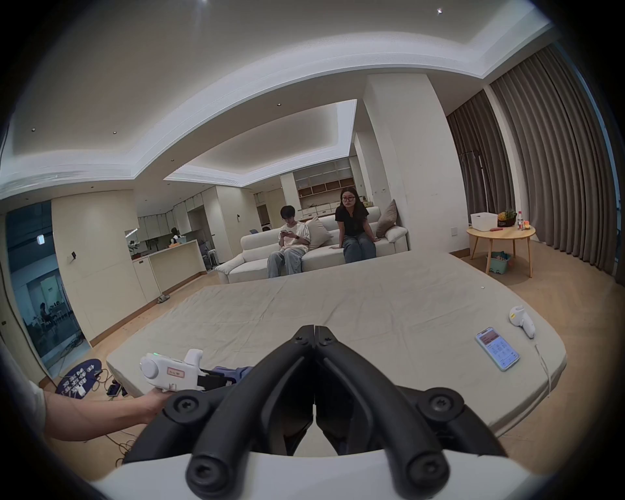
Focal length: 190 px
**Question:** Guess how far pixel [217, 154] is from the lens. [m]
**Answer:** 3.351 m

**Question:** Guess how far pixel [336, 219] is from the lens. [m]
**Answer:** 2.193 m

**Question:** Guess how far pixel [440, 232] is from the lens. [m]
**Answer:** 1.780 m

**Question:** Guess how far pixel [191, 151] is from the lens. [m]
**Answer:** 2.301 m

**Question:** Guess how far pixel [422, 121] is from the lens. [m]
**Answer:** 1.494 m

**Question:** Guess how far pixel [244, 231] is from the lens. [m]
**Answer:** 6.084 m

